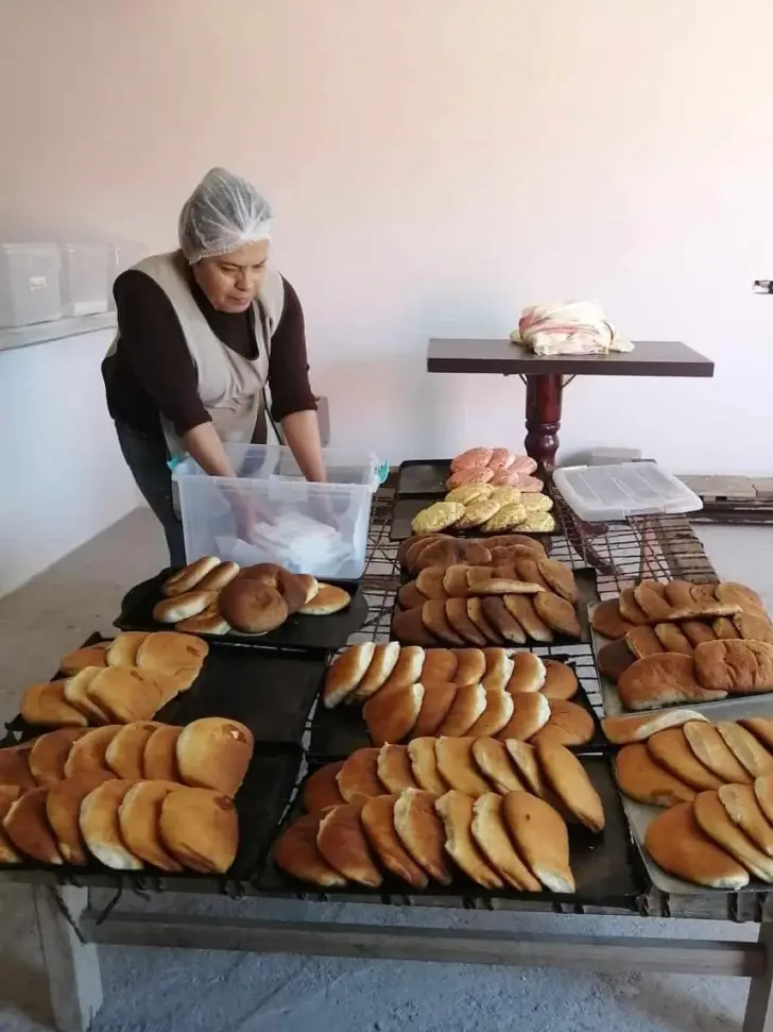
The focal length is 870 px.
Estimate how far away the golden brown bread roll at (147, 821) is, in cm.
121.3
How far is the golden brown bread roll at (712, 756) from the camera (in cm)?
135.0
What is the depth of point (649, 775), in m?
1.349
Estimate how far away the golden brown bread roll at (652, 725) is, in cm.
145.9
